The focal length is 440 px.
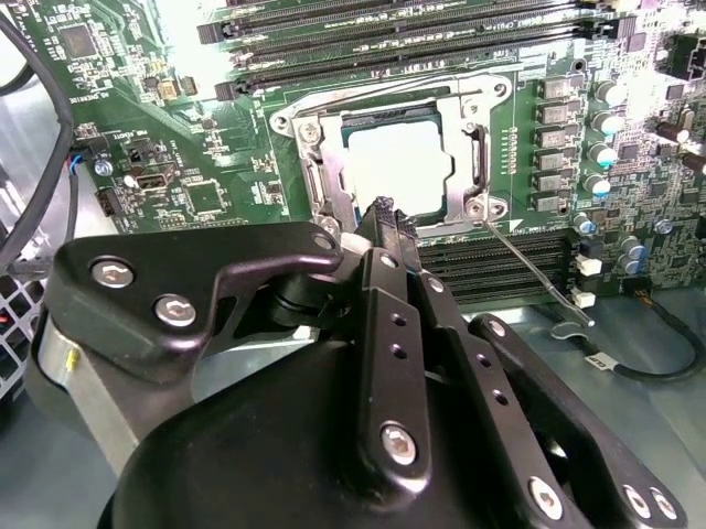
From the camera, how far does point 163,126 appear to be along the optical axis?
0.193 metres

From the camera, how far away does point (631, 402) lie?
0.187 m

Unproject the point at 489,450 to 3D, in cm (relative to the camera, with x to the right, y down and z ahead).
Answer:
(2.3, 3.1, 7.1)

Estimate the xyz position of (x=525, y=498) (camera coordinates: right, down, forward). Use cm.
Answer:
(2.5, 3.4, 6.2)

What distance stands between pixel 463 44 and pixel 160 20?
0.394 feet

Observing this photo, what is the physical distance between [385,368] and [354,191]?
0.135 meters

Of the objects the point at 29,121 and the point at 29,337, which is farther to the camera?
the point at 29,337

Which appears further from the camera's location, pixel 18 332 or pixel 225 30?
pixel 18 332

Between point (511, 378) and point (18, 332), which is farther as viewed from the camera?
point (18, 332)

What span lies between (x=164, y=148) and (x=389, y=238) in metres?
0.122

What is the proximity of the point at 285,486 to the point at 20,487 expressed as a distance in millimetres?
228

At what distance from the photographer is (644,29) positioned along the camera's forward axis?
0.170 m

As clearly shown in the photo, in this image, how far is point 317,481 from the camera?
6.0cm

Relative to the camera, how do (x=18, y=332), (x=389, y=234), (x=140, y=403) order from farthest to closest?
(x=18, y=332) > (x=389, y=234) > (x=140, y=403)

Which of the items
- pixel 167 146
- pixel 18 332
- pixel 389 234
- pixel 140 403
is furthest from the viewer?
pixel 18 332

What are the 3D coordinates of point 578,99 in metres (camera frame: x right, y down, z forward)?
(0.096, -0.069, 0.183)

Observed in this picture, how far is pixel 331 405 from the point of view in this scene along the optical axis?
74 millimetres

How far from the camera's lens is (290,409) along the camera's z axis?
6.9 centimetres

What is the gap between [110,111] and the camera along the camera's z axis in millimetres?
190

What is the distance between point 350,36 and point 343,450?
15.7 cm

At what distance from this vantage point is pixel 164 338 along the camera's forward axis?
0.220ft

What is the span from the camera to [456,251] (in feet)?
0.734

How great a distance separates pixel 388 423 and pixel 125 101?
0.609 feet
